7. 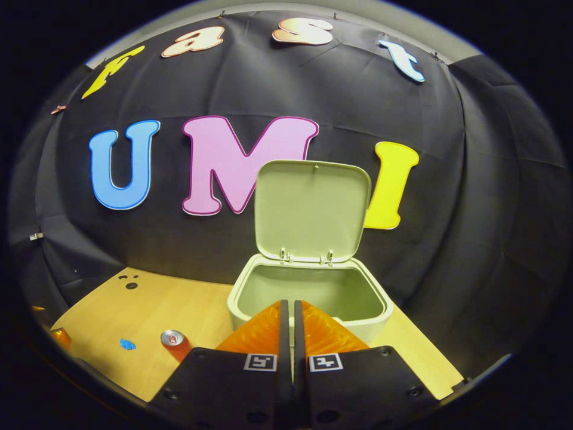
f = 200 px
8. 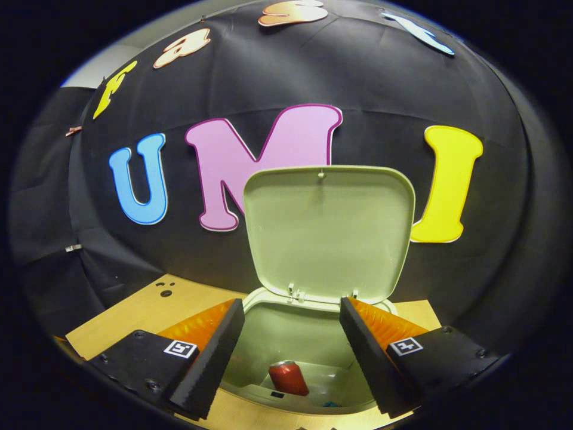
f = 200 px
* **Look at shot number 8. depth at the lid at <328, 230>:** 0.20 m
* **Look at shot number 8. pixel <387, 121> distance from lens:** 0.27 m
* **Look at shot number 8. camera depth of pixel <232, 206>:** 0.42 m
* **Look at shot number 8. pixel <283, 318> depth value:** 0.24 m
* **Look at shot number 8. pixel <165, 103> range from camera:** 0.35 m
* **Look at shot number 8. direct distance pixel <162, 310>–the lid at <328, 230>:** 0.68 m
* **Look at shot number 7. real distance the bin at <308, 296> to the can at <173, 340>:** 0.29 m
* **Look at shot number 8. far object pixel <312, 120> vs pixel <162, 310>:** pixel <162, 310>
